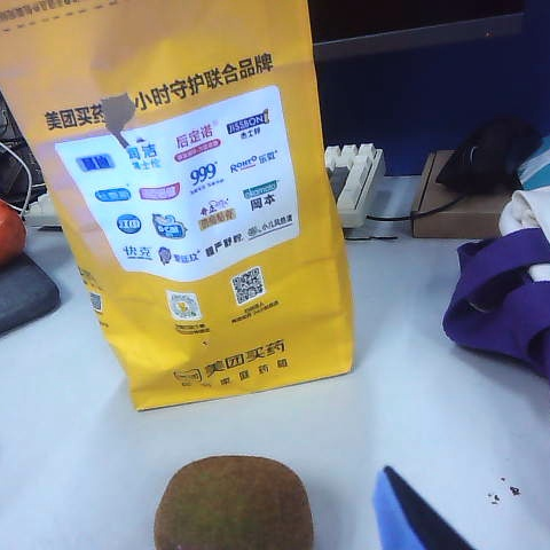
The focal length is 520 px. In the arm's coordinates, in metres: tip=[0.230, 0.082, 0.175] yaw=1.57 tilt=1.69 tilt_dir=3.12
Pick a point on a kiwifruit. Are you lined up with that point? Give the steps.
Kiwifruit: at (234, 504)
Where the gripper would land if lowered straight down: below the image
Gap right in the image ~ -0.010 m
Gap up in the image ~ 0.093 m
Image right, in the arm's axes = (cos(yaw), sin(yaw)) = (cos(1.57), sin(1.57)) = (0.001, 1.000)
Image up, in the arm's axes = (-sin(yaw), cos(yaw)) = (-1.000, 0.001)
Move = gap right * image right + gap up * image up = -0.010 * (0.001, 1.000) + 0.093 * (-1.000, 0.001) = (-0.093, -0.010) m
Target = tip + move = (0.230, 0.082) + (-0.093, -0.010) = (0.137, 0.072) m
Distance to move = sqrt((-0.093)**2 + (-0.010)**2) = 0.094 m
Lined up (within 0.02 m)? 0.094 >= 0.02, so no
